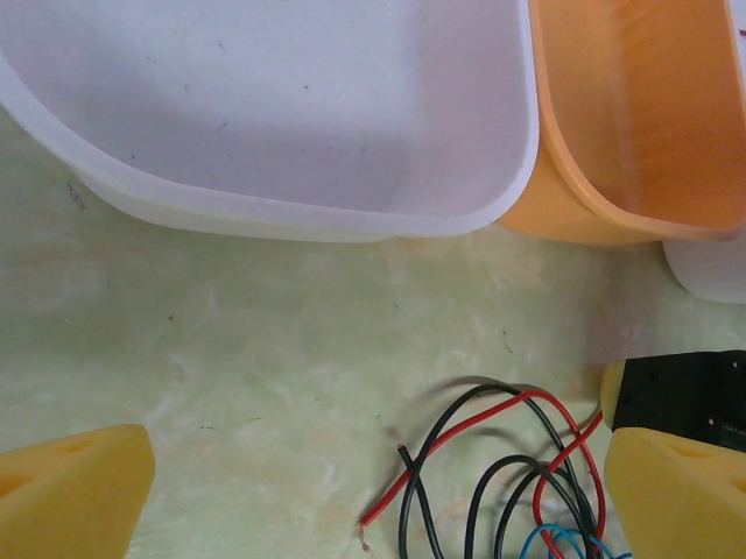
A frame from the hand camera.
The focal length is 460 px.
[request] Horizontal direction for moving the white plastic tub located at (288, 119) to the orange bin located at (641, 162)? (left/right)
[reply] right
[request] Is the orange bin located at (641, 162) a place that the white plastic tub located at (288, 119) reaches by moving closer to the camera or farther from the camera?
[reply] farther
